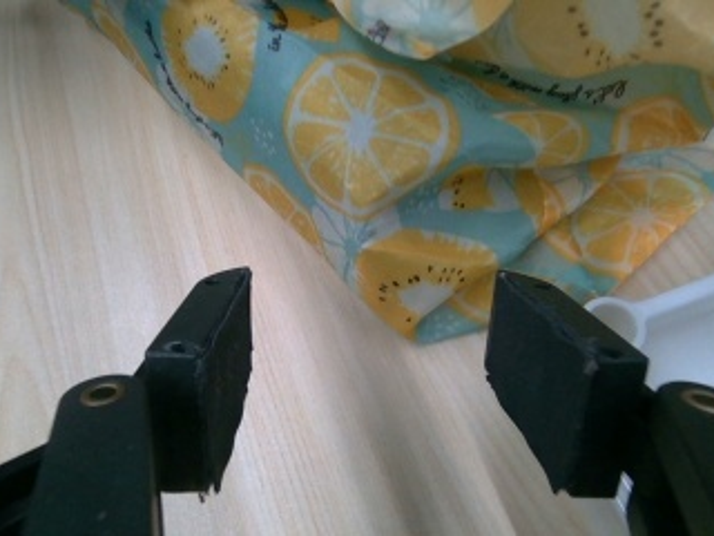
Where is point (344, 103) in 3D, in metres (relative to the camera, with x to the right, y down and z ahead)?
(-0.004, -0.045, 0.134)

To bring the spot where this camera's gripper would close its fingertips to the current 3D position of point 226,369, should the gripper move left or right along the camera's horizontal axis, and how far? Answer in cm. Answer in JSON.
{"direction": "left", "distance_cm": 2.2}

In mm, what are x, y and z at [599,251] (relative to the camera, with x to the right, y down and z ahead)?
(83, -6, 174)

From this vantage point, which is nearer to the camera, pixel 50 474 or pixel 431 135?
pixel 50 474

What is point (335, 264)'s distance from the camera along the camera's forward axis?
0.527ft

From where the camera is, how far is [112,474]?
0.050 metres

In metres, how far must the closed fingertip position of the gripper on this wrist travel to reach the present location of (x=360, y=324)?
0.061

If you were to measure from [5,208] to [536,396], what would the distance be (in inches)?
8.69

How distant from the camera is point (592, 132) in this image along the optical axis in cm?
14.2

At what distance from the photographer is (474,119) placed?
0.131 meters

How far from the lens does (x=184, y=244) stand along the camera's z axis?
189mm

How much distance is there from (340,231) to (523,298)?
68 millimetres

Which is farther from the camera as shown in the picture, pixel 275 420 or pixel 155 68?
pixel 155 68

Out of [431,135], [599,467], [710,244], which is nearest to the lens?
[599,467]

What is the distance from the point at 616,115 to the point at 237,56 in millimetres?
113

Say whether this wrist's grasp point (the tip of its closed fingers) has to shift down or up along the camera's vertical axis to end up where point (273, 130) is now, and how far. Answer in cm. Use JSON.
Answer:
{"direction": "up", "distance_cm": 4.9}

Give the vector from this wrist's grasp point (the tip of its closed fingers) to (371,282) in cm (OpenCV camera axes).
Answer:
(0.3, -0.2, 3.7)

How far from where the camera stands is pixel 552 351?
79mm

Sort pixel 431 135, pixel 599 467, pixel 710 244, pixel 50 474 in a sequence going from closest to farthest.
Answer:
pixel 50 474 < pixel 599 467 < pixel 431 135 < pixel 710 244

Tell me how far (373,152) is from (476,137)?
0.027 metres

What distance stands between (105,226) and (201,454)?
0.509 ft

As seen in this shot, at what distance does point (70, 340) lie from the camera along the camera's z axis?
0.173 m

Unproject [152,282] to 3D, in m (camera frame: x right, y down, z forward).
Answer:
(-0.079, 0.006, 0.182)

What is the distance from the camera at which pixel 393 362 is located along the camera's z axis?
0.546ft

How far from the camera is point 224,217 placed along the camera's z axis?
0.633 feet

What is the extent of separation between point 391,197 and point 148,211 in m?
0.114

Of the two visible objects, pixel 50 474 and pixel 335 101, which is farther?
pixel 335 101
